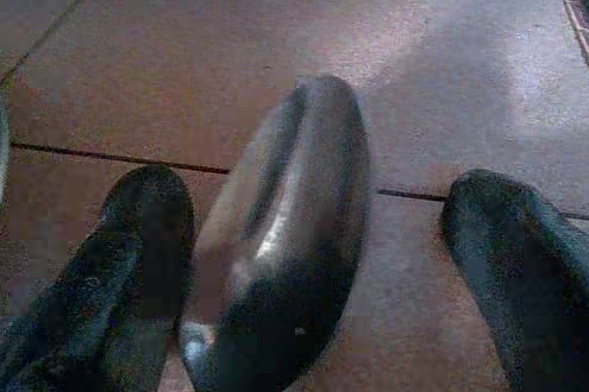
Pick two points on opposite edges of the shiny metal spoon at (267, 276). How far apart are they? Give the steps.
Real span: about 2.8 cm
Edges: (195, 261), (349, 294)
Apparent span = sqrt((349 - 195)^2 + (294 - 261)^2) = 157 px
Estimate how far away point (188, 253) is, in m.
0.10
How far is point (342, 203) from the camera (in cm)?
8.7
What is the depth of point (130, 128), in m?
0.13
